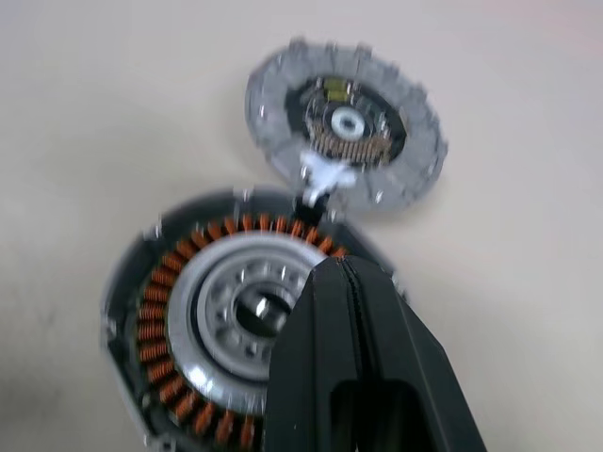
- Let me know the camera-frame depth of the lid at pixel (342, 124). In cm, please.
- The lid at pixel (342, 124) sits about 16.9 centimeters away.
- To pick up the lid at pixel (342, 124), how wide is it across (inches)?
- Approximately 3.6 inches.
